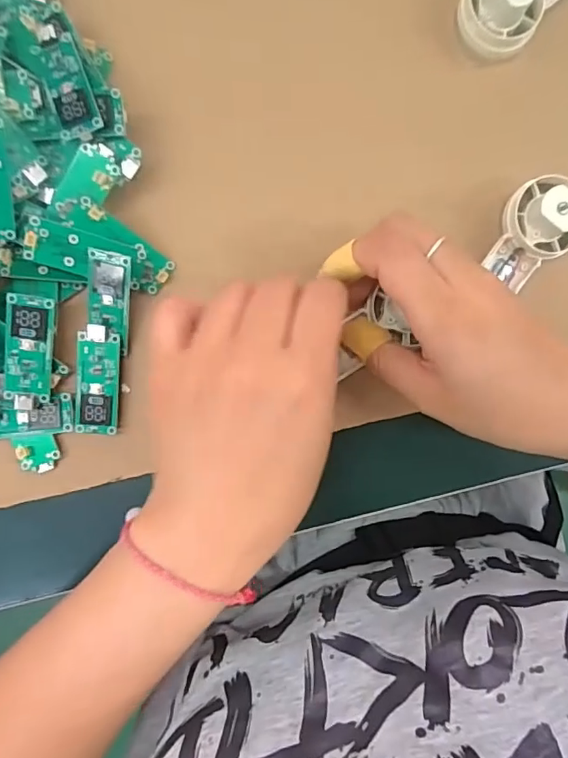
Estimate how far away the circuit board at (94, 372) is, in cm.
24.2
